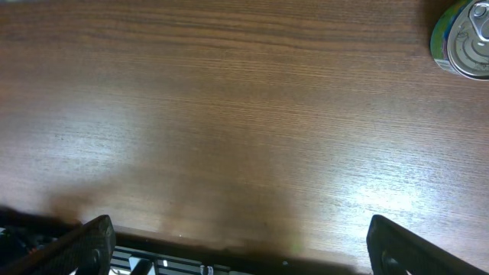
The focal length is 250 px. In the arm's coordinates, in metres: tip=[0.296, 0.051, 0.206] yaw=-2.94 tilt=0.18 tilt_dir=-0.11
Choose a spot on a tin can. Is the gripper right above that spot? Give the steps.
Tin can: at (459, 46)
Spot straight below the gripper: (274, 100)
Gap right in the image ≈ 0.158 m
Gap up in the image ≈ 0.065 m
Image right, in the arm's axes = (cos(yaw), sin(yaw)) = (cos(-2.94), sin(-2.94)) = (-0.980, -0.200)
Image up, in the arm's axes = (-sin(yaw), cos(yaw)) = (0.200, -0.980)
Move = gap right × image right + gap up × image up = 0.158 × (-0.980, -0.200) + 0.065 × (0.200, -0.980) = (-0.142, -0.095) m
Target = tip + move = (0.296, 0.051) + (-0.142, -0.095) = (0.154, -0.044) m
Length of the move = √((-0.142)² + (-0.095)²) = 0.171 m
Lined up (within 0.02 m)? 0.171 ≥ 0.02, so no
